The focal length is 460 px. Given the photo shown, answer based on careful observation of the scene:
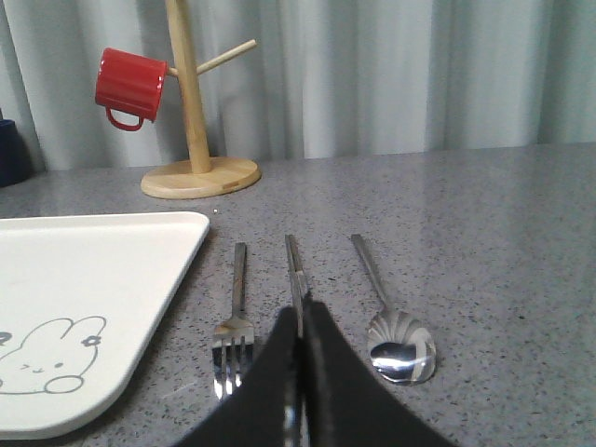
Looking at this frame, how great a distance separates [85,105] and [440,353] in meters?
0.609

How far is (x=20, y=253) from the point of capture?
1.333 feet

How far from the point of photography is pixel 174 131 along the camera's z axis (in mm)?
667

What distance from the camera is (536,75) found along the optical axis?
614 mm

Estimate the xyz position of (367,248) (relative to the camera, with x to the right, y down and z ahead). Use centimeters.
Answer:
(6.0, 3.0, 38.2)

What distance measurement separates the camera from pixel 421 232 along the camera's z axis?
15.98 inches

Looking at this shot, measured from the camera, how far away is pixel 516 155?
24.01 inches

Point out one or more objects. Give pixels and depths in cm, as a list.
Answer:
- spoon (400, 345): 25.1 cm
- chopsticks (293, 265): 35.9 cm
- fork (235, 340): 25.3 cm

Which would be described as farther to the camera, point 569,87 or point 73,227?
point 569,87

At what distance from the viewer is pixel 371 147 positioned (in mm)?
664

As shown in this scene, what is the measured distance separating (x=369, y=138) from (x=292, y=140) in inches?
4.33

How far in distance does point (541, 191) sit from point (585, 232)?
103mm

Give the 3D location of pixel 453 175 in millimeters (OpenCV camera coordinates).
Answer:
(189, -44, 549)

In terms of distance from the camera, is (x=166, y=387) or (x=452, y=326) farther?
(x=452, y=326)

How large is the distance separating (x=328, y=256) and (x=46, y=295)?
21.3 centimetres

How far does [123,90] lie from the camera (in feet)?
1.634

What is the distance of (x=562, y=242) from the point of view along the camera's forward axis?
14.69 inches

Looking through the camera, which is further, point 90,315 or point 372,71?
point 372,71
